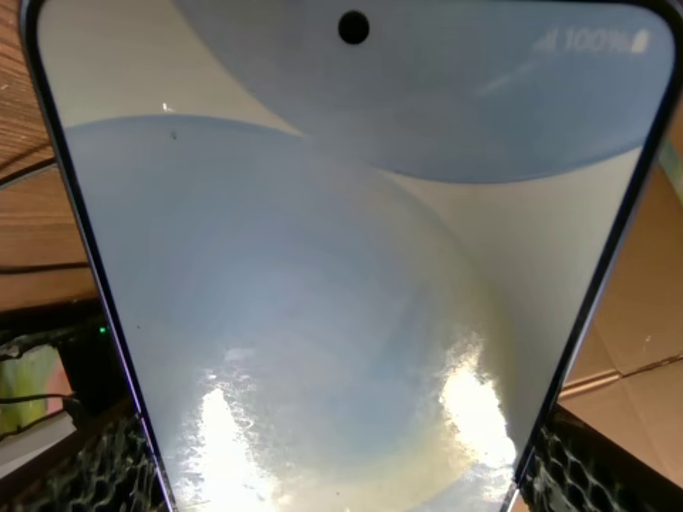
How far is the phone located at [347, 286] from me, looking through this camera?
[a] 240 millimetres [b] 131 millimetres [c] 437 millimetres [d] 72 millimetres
d
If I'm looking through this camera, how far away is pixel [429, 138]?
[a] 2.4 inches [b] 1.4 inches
a
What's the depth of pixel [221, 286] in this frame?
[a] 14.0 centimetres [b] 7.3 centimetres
b
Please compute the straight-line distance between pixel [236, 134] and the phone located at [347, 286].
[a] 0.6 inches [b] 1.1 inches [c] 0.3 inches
b
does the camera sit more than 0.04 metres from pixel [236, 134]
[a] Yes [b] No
a
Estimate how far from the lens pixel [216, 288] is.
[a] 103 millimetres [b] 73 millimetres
b
